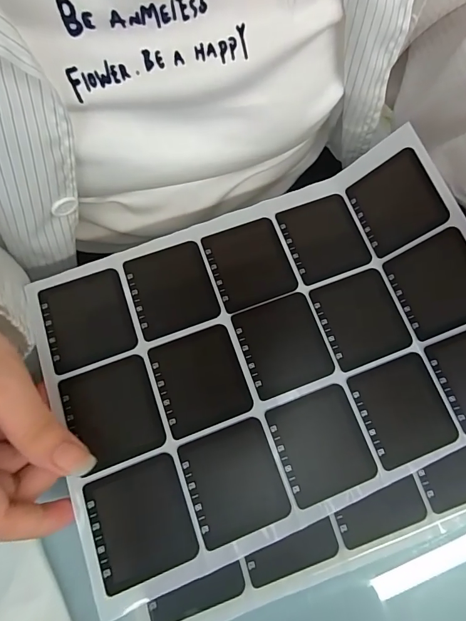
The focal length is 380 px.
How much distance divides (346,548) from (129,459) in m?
0.13

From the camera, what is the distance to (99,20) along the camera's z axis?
190 millimetres

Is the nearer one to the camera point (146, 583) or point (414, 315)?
point (146, 583)

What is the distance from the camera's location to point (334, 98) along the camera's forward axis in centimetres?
25.2

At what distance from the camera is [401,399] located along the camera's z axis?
215 mm

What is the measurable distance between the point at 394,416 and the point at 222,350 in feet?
0.36

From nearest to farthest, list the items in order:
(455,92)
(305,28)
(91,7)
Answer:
(91,7) < (305,28) < (455,92)

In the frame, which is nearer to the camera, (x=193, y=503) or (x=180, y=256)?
(x=193, y=503)

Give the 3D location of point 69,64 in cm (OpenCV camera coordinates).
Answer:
(-8.2, -12.6, 20.0)

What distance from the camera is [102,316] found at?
24.3cm

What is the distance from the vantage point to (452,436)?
0.21 meters

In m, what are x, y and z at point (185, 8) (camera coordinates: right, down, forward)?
(-0.023, -0.155, 0.193)

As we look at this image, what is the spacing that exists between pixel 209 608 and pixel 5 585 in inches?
4.38

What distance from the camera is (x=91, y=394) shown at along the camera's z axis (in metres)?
0.23

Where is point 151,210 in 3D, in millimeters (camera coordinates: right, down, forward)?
(-65, -83, 317)

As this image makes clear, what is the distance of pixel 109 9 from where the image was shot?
0.606 ft

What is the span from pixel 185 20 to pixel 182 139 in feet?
0.21

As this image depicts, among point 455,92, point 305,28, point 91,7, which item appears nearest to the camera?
point 91,7

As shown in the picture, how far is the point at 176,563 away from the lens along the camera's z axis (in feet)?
0.67

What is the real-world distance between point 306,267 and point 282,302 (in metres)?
0.03

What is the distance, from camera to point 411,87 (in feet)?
0.97

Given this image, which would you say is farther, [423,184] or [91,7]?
[423,184]

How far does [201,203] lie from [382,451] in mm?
229
